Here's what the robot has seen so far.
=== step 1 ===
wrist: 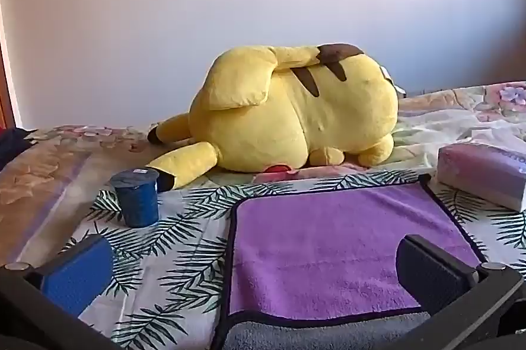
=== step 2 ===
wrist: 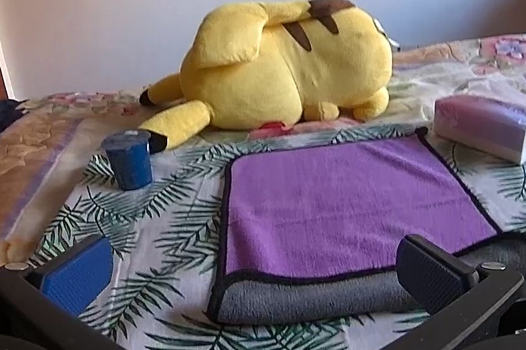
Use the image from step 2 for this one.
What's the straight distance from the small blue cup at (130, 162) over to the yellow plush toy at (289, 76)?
Estimated: 0.324 metres.
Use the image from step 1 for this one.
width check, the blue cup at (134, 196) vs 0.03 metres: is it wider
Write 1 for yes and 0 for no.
1
